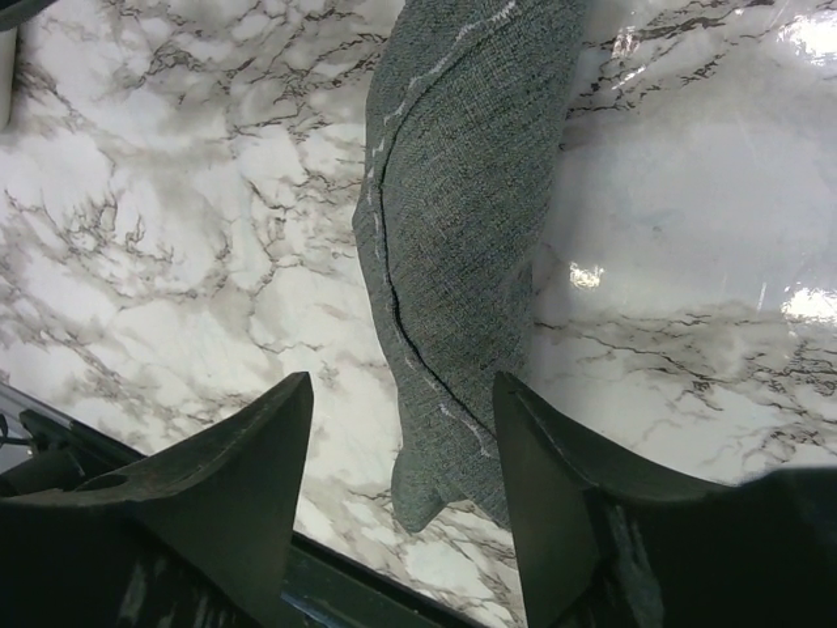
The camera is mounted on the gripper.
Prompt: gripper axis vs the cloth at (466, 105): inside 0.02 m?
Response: No.

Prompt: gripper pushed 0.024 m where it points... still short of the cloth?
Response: Yes.

